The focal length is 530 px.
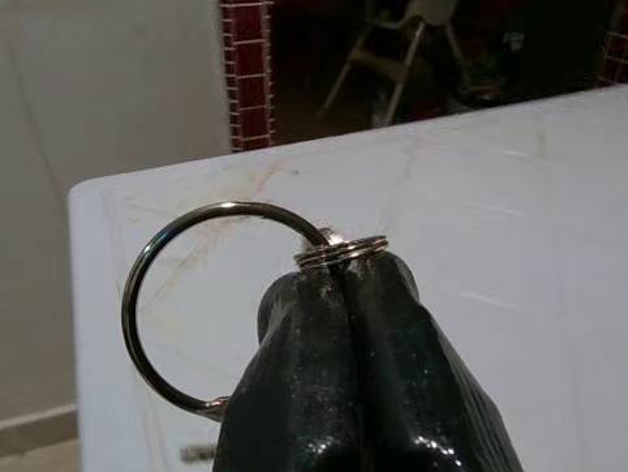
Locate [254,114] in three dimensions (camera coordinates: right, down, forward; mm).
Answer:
(-93, -190, 823)

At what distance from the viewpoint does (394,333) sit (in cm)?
7.0

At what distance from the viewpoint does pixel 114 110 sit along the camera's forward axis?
79.8 cm

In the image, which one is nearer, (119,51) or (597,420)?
(597,420)

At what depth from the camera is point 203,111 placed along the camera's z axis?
0.829 m

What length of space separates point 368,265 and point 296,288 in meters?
0.014

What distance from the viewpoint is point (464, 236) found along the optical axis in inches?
13.88

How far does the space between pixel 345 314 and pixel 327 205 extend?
1.024 feet

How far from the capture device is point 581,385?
0.243 m

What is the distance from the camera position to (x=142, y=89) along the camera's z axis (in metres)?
0.795

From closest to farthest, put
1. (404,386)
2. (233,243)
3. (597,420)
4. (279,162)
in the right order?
(404,386) → (597,420) → (233,243) → (279,162)

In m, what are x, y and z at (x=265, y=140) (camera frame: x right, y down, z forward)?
(-0.079, -0.154, 0.847)

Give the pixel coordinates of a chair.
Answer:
(404, 37)

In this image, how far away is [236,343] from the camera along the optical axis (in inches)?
10.50

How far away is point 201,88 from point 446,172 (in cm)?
50.3

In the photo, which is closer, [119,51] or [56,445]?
[119,51]

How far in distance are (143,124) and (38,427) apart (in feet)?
2.017

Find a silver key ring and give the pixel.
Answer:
[128, 305]

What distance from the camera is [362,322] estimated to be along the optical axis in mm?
75
